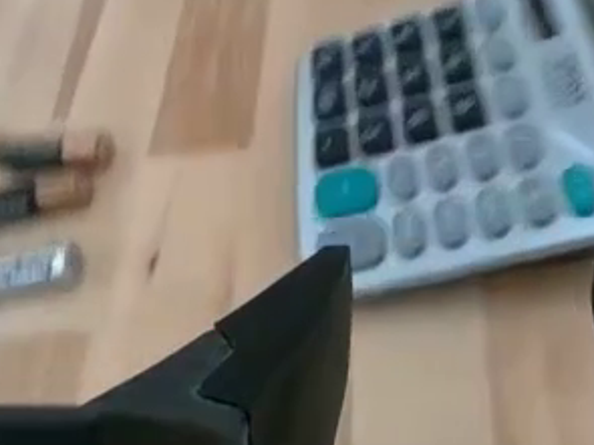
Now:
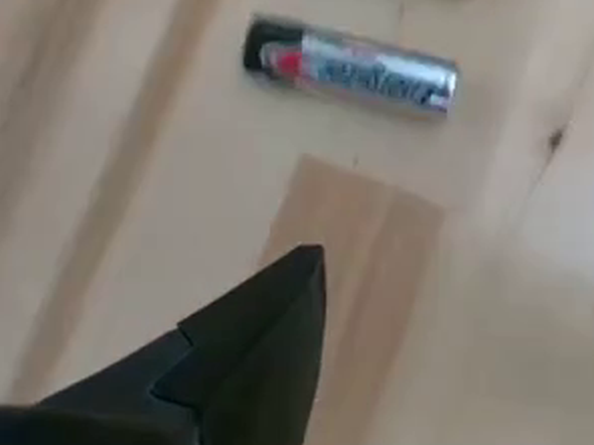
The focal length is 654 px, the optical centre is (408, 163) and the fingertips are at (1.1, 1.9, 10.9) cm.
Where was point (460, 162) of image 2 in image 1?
[95, 300]
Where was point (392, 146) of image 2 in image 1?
[52, 310]
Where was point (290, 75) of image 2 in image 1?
out of view
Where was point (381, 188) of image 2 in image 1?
[47, 335]
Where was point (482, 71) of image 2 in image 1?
[102, 245]
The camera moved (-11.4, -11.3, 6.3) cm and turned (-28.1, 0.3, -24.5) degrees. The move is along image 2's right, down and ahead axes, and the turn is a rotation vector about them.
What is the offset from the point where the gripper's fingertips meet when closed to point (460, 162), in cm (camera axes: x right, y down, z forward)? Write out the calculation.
Same point in image 1: (95, 300)
Lens distortion: small
Without the rotation = (95, 300) rotated by (28.1, -0.3, 24.5) degrees = (110, -176)
Disparity in x = 110 - 460 = -350 px
Pixels from centre = 110 - 408 = -298 px
Depth = (focal length · move right - pixels from centre · move ahead) / disparity = (654 · (-11.4) - (-298) · 6.3) / (-350) = (-7455.6 - (-1877.4)) / (-350) = -5578.2 / (-350) = 15.9 cm
Right of the camera = (x - centre x) · depth / focal length = (460 - 408) · 15.9 / 654 = 1.3 cm
Down from the camera = (y - centre y) · depth / focal length = (162 - 163) · 15.9 / 654 = 0.0 cm
From the fingertips = (right, down, depth) - fingertips = (1.3, 0.0, 15.9) - (1.1, 1.9, 10.9) = (0.2, -1.9, 5.0) cm
Between the fingers? no
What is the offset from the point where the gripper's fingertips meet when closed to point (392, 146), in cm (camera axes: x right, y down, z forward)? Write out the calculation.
Same point in image 1: (52, 310)
Lens distortion: small
Without the rotation = (52, 310) rotated by (28.1, -0.3, 24.5) degrees = (63, -186)
Disparity in y = -186 - 146 = -332 px
Pixels from centre = -186 - 163 = -349 px
Depth = (focal length · move down - pixels from centre · move ahead) / disparity = (654 · (-11.3) - (-349) · 6.3) / (-332) = (-7390.2 - (-2198.7)) / (-332) = -5191.5 / (-332) = 15.6 cm
Right of the camera = (x - centre x) · depth / focal length = (392 - 408) · 15.6 / 654 = -0.4 cm
Down from the camera = (y - centre y) · depth / focal length = (146 - 163) · 15.6 / 654 = -0.4 cm
From the fingertips = (right, down, depth) - fingertips = (-0.4, -0.4, 15.6) - (1.1, 1.9, 10.9) = (-1.5, -2.3, 4.7) cm
Between the fingers? no
